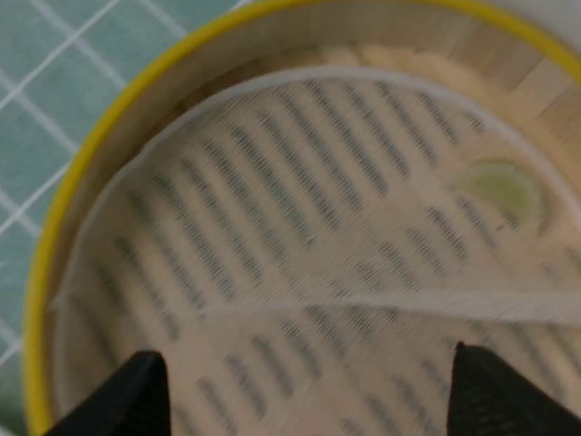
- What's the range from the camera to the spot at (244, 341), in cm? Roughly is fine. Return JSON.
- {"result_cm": 29}
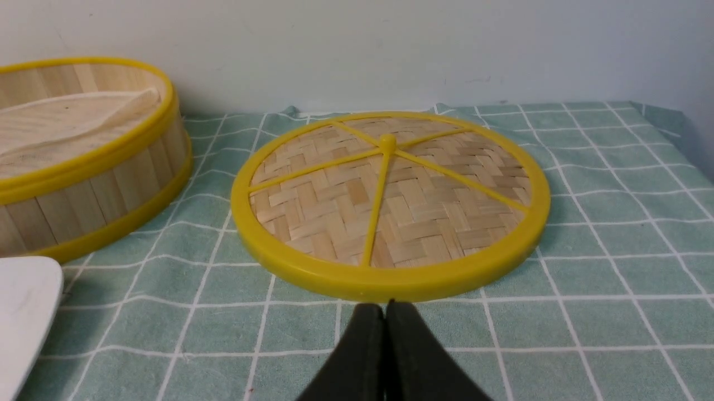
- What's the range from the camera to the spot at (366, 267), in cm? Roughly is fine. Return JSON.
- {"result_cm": 32}
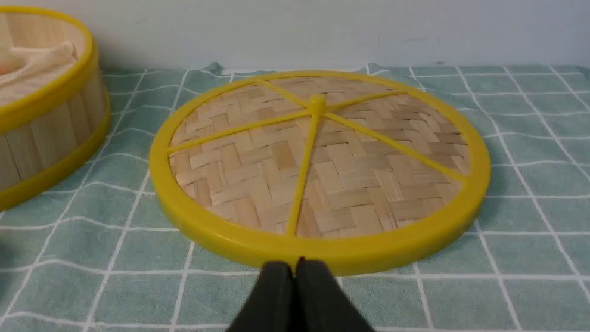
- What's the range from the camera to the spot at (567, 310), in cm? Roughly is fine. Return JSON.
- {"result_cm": 29}
